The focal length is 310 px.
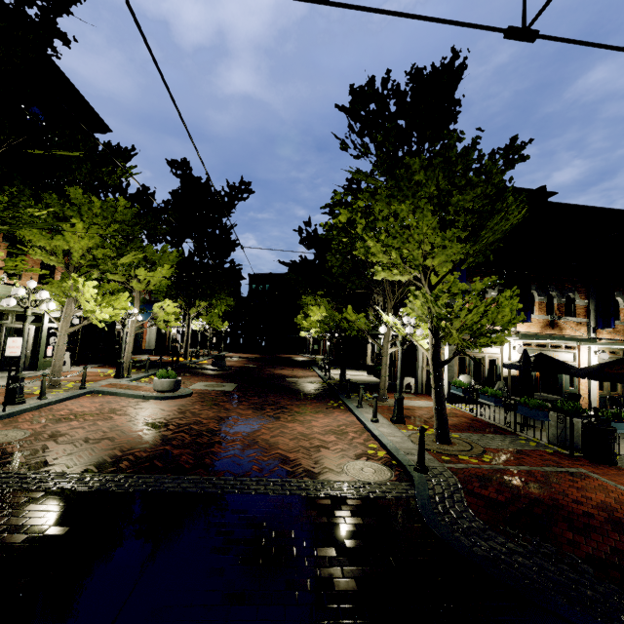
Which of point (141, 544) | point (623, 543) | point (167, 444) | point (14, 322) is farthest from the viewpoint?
point (14, 322)

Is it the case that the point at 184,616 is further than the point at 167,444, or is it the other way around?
the point at 167,444

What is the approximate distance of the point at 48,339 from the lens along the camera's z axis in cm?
1622

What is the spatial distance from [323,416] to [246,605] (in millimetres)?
7823

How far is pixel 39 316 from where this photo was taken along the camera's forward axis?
53.7ft

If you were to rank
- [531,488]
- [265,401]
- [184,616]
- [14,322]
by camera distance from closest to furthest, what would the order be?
1. [184,616]
2. [531,488]
3. [265,401]
4. [14,322]

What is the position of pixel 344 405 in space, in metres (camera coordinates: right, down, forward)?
(1.35, 3.84, 12.88)

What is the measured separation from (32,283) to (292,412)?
9056 millimetres

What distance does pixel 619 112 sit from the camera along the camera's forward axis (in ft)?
261

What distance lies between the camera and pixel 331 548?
396 cm

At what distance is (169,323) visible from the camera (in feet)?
58.5

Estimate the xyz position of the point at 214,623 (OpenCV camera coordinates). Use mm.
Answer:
(-881, 2830, 2834)

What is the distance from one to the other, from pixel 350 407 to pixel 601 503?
7400 mm

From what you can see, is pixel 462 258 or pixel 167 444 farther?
pixel 462 258

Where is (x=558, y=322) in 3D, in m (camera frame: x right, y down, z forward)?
(11.74, 0.49, 14.88)

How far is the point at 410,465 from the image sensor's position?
21.4 ft

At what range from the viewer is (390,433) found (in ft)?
28.8

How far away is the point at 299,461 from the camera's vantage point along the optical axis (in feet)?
22.0

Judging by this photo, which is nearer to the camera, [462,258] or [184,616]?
[184,616]

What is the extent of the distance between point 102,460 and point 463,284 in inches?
377

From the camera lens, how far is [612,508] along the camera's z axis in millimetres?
5285

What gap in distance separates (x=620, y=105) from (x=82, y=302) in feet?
399

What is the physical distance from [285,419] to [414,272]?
238 inches
